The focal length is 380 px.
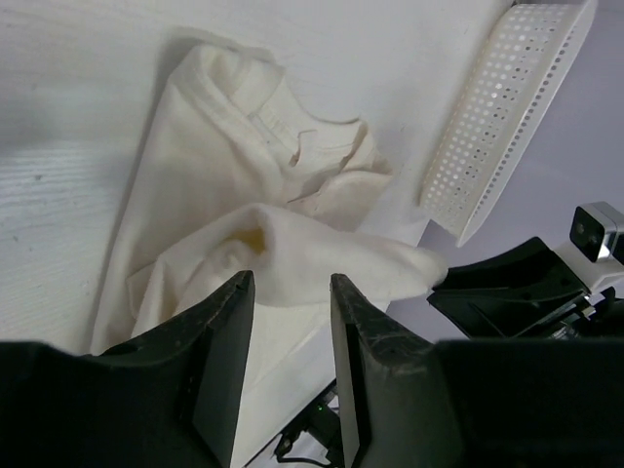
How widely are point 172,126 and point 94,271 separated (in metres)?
0.08

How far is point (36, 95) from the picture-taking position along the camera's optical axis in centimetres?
13.1

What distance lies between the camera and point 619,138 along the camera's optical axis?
1.994 feet

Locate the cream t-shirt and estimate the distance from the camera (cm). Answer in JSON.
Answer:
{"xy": [224, 146], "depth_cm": 21.3}

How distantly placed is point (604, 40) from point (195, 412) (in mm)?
788

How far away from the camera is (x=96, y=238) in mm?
178

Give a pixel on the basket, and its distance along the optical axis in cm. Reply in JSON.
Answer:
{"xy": [497, 107], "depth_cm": 48.3}

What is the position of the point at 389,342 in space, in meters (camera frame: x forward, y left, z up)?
(0.080, -0.018, -0.022)

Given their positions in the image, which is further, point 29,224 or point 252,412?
point 252,412

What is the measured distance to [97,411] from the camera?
1.89 inches

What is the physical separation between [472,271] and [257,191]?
0.23m

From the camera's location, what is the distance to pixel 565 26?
16.68 inches

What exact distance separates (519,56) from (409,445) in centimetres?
53.4

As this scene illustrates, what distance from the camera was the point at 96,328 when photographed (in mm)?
205

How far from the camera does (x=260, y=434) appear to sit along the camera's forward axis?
1.851 ft

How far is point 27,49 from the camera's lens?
123mm

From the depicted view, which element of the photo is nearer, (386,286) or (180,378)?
(180,378)

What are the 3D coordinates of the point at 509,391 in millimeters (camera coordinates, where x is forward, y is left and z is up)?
(32, -17, -13)

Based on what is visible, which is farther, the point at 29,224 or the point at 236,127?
the point at 236,127
